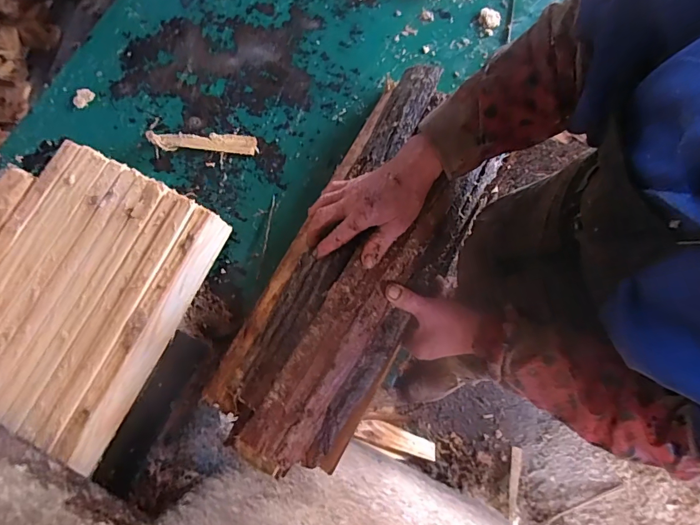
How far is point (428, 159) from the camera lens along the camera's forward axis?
1.419 feet

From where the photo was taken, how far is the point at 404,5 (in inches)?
25.75

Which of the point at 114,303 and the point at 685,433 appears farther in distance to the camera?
the point at 114,303

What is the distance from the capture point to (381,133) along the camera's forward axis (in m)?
0.549

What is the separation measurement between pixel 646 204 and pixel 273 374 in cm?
38.0

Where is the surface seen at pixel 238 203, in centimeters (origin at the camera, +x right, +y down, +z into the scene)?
(-15.8, -8.4, 58.7)

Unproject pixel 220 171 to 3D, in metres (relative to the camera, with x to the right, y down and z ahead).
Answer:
(-0.187, -0.132, 0.600)

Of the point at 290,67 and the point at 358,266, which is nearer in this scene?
the point at 358,266

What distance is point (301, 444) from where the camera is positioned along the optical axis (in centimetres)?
44.1

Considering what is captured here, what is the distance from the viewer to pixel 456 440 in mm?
1275

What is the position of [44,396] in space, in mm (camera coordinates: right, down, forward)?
(-326, 143, 449)

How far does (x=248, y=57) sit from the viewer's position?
0.637 meters

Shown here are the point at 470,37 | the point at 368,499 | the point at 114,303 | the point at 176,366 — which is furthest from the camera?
the point at 368,499

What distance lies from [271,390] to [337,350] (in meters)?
0.082

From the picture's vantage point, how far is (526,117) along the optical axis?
0.428m

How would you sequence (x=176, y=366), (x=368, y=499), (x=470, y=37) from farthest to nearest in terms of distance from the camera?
(x=368, y=499) → (x=470, y=37) → (x=176, y=366)

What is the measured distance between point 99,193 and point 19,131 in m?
0.254

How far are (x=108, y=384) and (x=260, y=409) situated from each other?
0.555 feet

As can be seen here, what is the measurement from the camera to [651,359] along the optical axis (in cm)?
27.8

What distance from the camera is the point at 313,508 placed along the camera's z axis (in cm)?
60.3

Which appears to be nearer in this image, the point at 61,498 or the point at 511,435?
the point at 61,498

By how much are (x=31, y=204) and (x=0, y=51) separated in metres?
1.167

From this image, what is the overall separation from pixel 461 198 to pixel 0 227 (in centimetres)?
55.5
